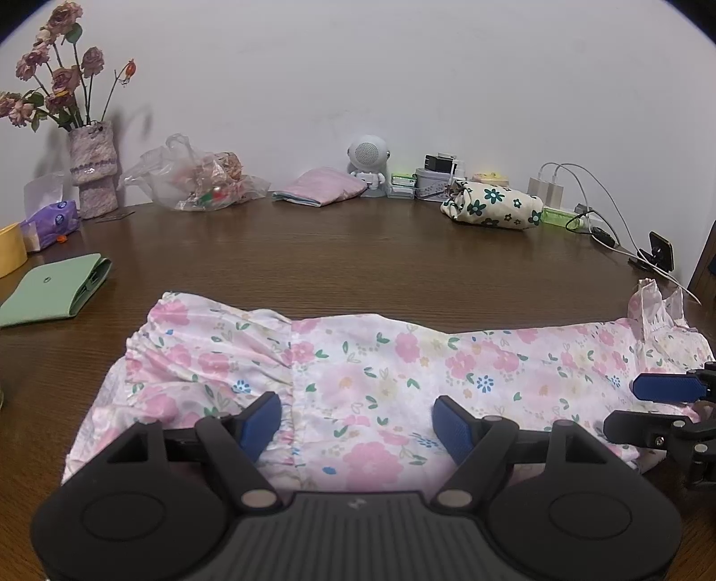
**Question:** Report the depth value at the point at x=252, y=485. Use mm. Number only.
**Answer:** 63

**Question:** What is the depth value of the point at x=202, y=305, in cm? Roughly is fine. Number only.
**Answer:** 18

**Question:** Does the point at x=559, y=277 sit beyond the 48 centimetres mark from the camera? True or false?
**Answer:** false

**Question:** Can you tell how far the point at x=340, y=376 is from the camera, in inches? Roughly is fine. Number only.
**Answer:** 7

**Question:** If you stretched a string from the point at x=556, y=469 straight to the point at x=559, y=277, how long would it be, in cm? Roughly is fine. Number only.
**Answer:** 35

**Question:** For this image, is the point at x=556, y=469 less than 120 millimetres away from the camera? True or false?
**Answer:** true

